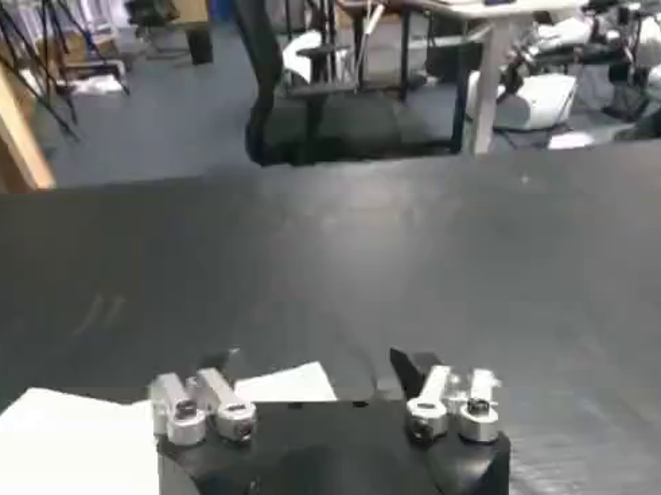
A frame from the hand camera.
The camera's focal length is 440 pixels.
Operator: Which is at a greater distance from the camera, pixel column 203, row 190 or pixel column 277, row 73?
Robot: pixel column 277, row 73
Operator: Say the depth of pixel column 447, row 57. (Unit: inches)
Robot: 140.1 inches
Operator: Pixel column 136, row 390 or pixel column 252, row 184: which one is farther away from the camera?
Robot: pixel column 252, row 184
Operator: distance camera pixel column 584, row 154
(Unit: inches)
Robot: 18.5 inches
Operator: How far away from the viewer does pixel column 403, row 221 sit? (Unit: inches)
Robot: 15.1 inches
